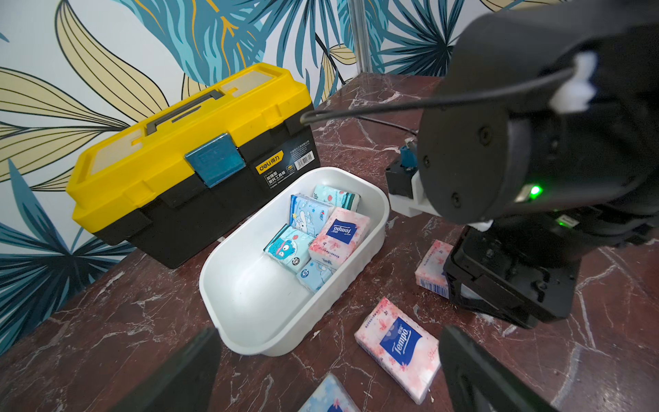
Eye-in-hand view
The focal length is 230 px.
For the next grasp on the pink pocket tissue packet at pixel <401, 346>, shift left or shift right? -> right
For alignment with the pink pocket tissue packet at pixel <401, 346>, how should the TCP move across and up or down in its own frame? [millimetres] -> right by 70 mm / down by 127 mm
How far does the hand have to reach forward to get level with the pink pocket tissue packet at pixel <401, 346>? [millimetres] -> 78 mm
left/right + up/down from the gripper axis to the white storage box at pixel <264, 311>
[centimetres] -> left by 8.7 cm / down by 17.1 cm
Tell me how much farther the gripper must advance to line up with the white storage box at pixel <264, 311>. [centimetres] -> 15.4 cm
